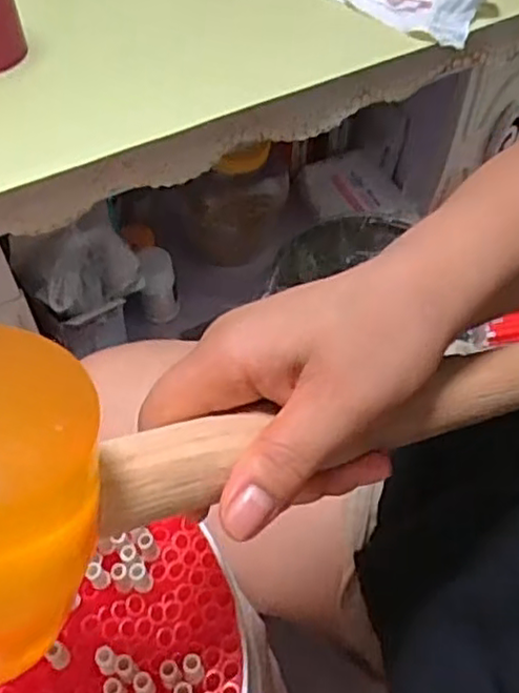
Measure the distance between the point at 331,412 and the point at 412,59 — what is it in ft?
1.680

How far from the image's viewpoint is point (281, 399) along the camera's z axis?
24.2 cm

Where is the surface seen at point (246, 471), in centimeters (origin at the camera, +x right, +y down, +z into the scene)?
(-0.4, 4.0, 22.7)

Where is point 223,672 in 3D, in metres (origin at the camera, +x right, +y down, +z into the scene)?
(-0.016, 0.140, 0.312)

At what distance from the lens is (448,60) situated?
659mm

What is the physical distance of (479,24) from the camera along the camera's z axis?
654 mm

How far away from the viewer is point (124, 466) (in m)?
0.220

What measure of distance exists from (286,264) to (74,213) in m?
0.248

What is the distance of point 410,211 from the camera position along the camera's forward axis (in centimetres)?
91.3

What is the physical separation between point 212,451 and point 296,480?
0.096 feet

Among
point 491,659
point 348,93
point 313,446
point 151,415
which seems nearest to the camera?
point 313,446

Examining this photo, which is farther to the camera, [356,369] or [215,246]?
[215,246]

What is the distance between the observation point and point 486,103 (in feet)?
2.619

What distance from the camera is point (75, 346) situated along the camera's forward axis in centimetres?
74.0

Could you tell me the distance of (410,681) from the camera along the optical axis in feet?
1.227

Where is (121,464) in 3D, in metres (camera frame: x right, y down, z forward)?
(-0.044, 0.037, 0.219)

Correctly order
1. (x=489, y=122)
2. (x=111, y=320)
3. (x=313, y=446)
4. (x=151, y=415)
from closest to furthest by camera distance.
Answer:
(x=313, y=446) → (x=151, y=415) → (x=111, y=320) → (x=489, y=122)

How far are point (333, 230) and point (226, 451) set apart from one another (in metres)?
0.563

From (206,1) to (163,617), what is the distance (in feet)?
2.158

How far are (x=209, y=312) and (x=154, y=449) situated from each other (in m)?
0.629

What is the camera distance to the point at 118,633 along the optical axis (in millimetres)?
326

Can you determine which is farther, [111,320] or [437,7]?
[111,320]

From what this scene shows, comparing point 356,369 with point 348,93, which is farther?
point 348,93
